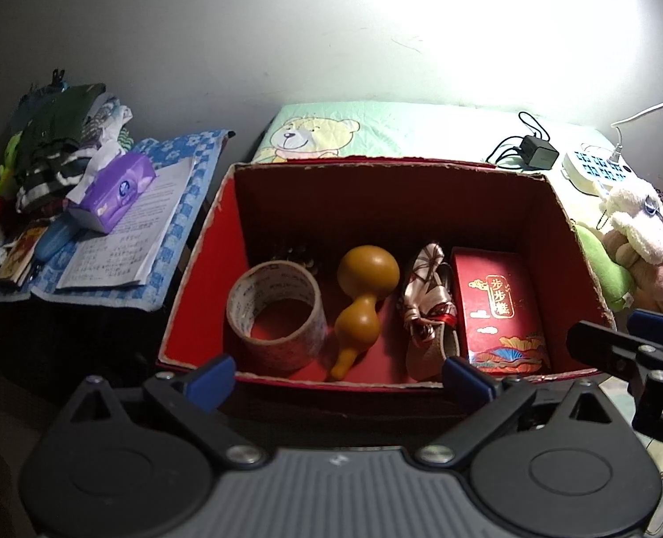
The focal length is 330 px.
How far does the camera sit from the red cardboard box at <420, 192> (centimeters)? Roughly 28 cm.
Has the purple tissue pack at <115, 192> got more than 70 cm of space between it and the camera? No.
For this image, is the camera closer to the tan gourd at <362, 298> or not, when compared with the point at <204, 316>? No.
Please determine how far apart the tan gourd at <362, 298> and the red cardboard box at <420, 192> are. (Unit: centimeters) Roughly 11 cm.
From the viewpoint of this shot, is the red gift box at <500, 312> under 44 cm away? Yes.
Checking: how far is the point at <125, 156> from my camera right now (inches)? Roughly 19 in.
